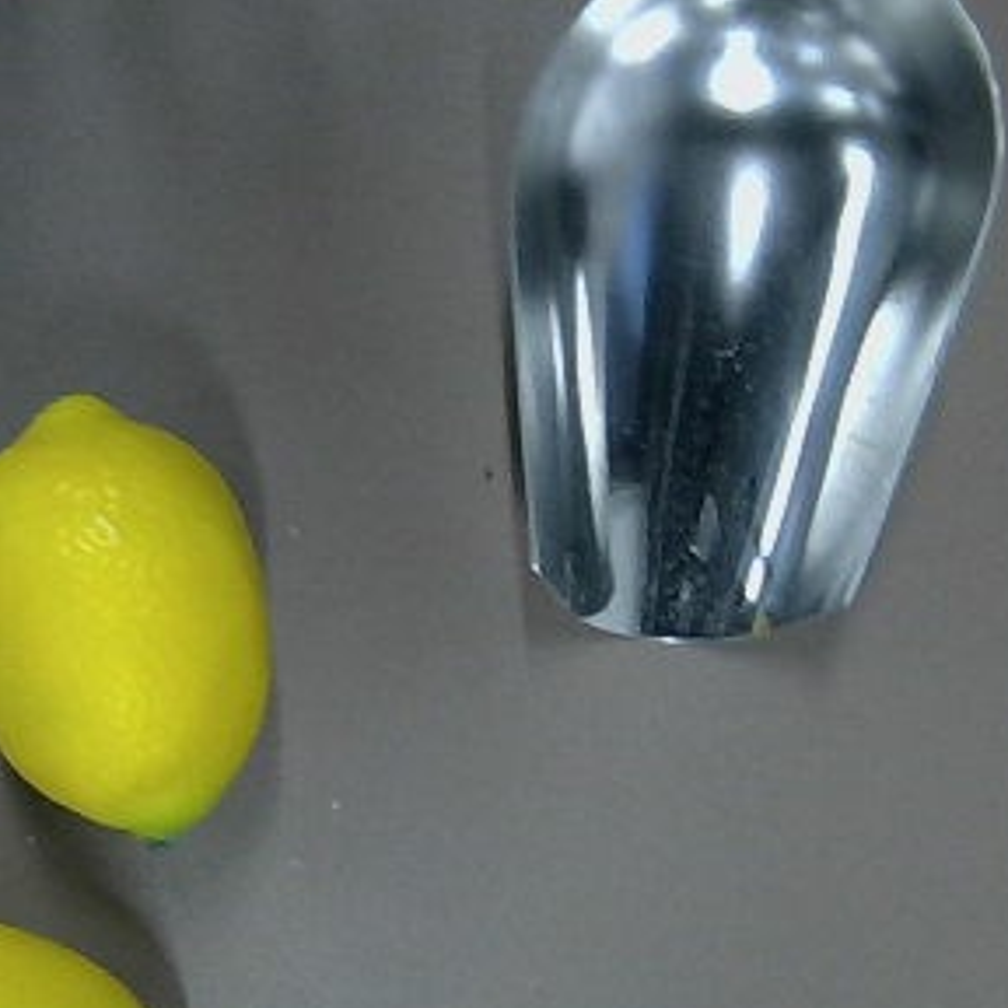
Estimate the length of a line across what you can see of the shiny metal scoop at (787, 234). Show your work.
Actual size ≈ 9.8 cm
Edge pixels: (516, 234), (985, 234)
Size in the image = 985 - 516 = 469 px
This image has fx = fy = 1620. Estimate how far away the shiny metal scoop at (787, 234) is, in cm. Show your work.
Depth = focal length × actual size / size in the image = 1620 × 9.8 / 469 = 33.9 cm
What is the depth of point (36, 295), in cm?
37.2
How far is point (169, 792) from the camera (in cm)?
32.8
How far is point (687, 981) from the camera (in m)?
0.380
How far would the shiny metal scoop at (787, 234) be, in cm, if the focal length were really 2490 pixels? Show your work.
Depth = focal length × actual size / size in the image = 2490 × 9.8 / 469 = 52.0 cm
